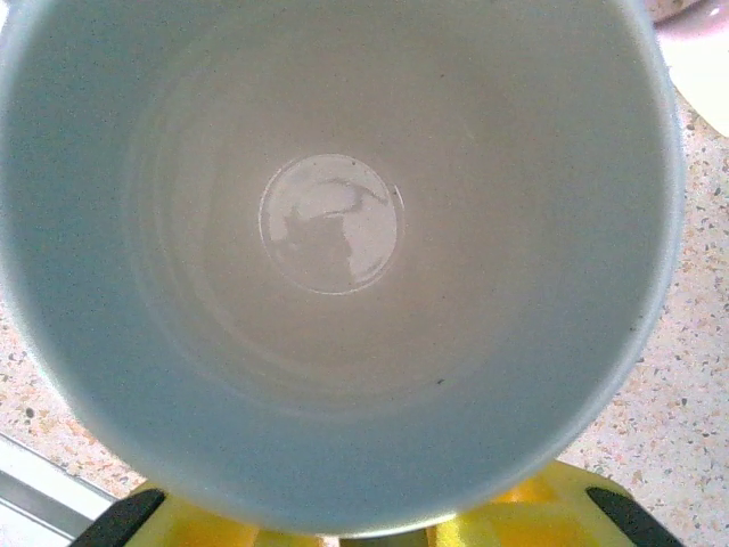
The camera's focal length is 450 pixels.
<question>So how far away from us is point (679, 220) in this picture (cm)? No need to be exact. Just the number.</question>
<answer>6</answer>
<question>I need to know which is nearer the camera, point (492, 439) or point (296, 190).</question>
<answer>point (492, 439)</answer>
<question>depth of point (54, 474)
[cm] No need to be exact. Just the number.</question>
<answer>15</answer>
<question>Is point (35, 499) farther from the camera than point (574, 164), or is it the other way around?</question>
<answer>point (35, 499)</answer>
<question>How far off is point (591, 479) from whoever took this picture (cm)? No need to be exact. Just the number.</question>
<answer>7</answer>
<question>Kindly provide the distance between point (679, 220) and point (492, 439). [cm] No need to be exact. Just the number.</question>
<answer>4</answer>
